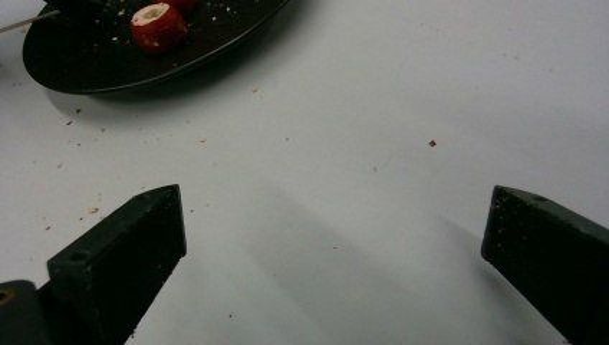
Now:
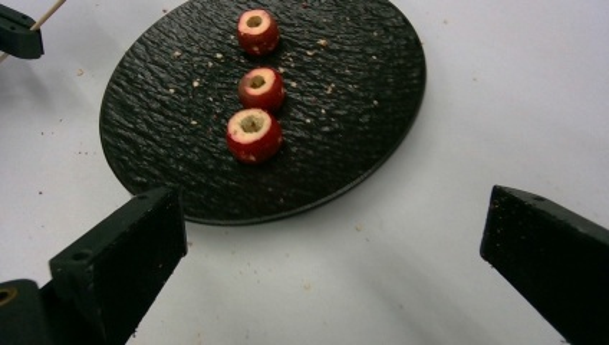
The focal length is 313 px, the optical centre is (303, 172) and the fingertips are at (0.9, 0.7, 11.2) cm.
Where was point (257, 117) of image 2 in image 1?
[159, 9]
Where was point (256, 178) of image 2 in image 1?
[161, 61]
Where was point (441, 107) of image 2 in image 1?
out of view
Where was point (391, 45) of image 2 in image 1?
out of view
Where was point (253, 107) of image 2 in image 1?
[157, 3]
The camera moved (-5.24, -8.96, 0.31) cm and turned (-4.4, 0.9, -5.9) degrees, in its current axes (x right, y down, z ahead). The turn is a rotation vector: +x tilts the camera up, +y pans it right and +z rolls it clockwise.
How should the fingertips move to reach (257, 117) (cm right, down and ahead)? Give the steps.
Match in image 1: (159, 9)
Lens distortion: small
Without the rotation = (159, 9) rotated by (4.4, -0.9, 5.9) degrees = (166, -39)
Shift in y = -39 - 117 = -156 px
Pixels from centre = -39 - 172 = -211 px
Depth = (focal length × move down - pixels from centre × move ahead) / shift = (313 × (-8.96) - (-211) × 0.31) / (-156) = (-2804.48 - (-65.41)) / (-156) = -2739.07 / (-156) = 17.6 cm
Right of the camera = (x - centre x) × depth / focal length = (257 - 303) × 17.6 / 313 = -2.6 cm
Down from the camera = (y - centre y) × depth / focal length = (117 - 172) × 17.6 / 313 = -3.1 cm
Offset = (right, down, depth) - fingertips = (-2.6, -3.1, 17.6) - (0.9, 0.7, 11.2) = (-3.5, -3.8, 6.4) cm
Would closing now pinch that exact spot? no
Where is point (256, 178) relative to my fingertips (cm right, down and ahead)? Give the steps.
Match in image 1: (161, 61)
Lens distortion: small
Without the rotation = (161, 61) rotated by (4.4, -0.9, 5.9) degrees = (164, 17)
Shift in y = 17 - 178 = -161 px
Pixels from centre = 17 - 172 = -155 px
Depth = (focal length × move down - pixels from centre × move ahead) / shift = (313 × (-8.96) - (-155) × 0.31) / (-161) = (-2804.48 - (-48.05)) / (-161) = -2756.43 / (-161) = 17.1 cm
Right of the camera = (x - centre x) × depth / focal length = (256 - 303) × 17.1 / 313 = -2.6 cm
Down from the camera = (y - centre y) × depth / focal length = (178 - 172) × 17.1 / 313 = 0.3 cm
Offset = (right, down, depth) - fingertips = (-2.6, 0.3, 17.1) - (0.9, 0.7, 11.2) = (-3.5, -0.4, 5.9) cm
Would closing now pinch that exact spot? no
